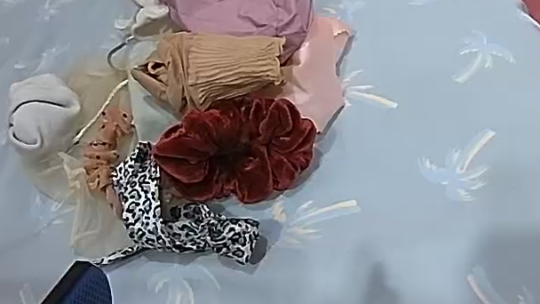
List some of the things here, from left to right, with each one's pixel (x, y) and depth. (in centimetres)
- leopard print fabric scrunchie: [136, 177]; 27.3 cm
- tan ribbed cloth: [184, 71]; 27.7 cm
- dark red velvet scrunchie: [250, 149]; 29.8 cm
- pink cloth: [313, 84]; 32.1 cm

